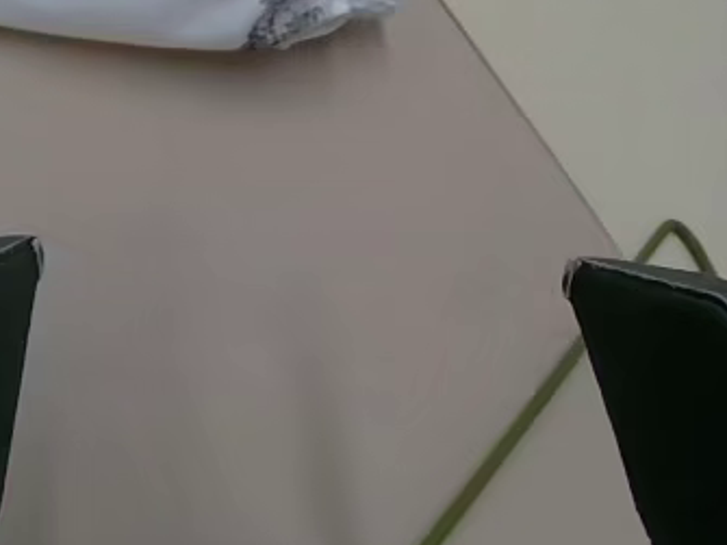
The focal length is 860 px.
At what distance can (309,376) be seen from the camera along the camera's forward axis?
217mm

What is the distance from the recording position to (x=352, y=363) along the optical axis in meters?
0.226

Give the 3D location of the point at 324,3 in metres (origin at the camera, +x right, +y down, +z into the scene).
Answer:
(-0.012, -0.081, 0.256)

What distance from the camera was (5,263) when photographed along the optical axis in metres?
0.085

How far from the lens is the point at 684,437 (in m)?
0.083

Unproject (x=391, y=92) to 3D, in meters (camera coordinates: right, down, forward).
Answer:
(0.009, -0.058, 0.277)

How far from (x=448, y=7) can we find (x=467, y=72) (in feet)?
0.090

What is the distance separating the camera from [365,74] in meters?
0.273

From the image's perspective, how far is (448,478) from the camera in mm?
227

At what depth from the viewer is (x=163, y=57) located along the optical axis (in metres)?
0.231

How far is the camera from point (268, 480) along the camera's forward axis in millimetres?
200

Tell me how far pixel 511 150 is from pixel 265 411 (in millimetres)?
139

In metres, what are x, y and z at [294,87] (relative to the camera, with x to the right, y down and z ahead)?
(-0.021, -0.055, 0.253)

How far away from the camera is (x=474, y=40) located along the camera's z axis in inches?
12.29
